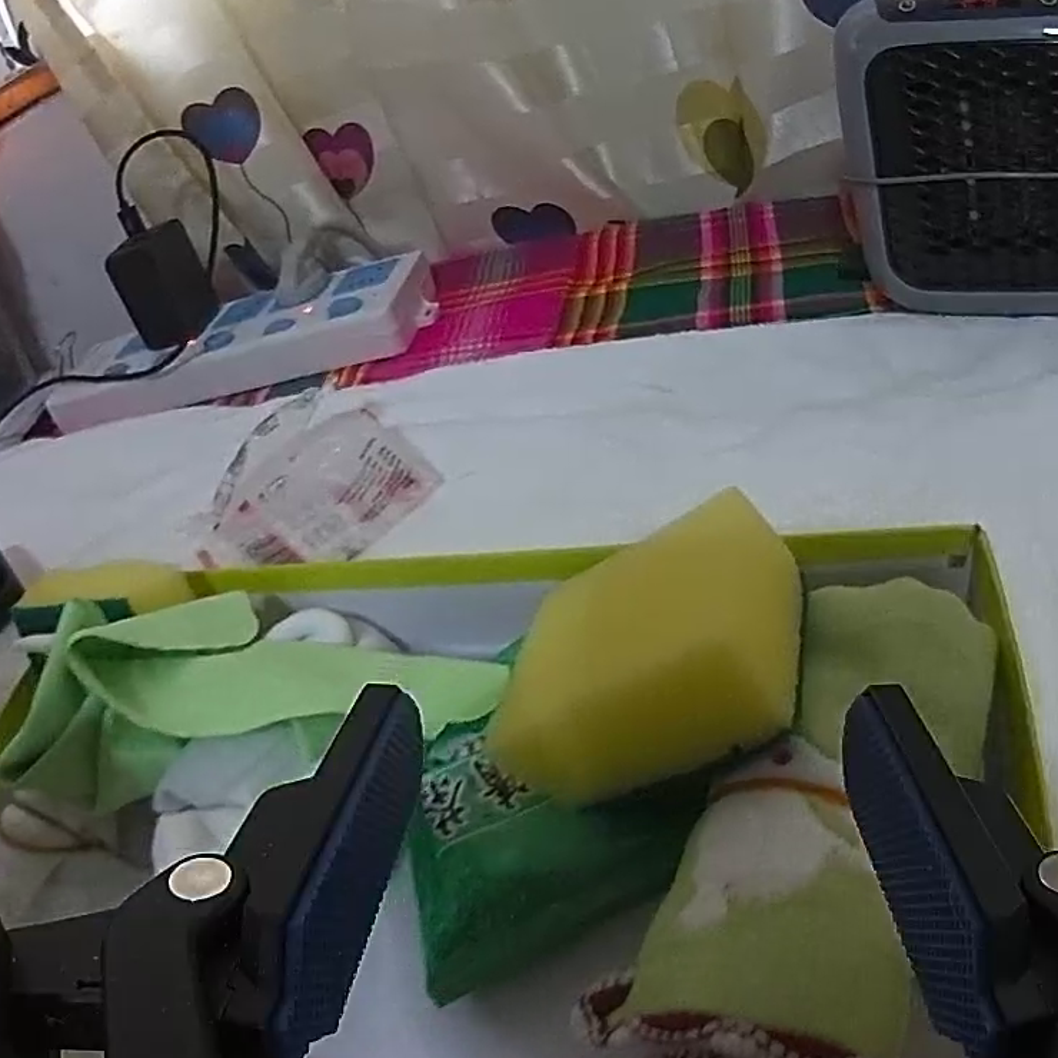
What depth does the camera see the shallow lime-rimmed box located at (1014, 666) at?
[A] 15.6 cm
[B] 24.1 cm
A
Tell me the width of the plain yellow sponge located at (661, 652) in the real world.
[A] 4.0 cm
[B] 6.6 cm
B
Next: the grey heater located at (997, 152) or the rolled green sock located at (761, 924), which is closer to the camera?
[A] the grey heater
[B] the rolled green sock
B
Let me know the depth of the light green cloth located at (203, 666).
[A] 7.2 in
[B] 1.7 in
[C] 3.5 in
A
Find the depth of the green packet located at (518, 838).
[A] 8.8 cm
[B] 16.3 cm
B
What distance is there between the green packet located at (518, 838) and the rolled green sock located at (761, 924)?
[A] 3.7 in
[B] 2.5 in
B
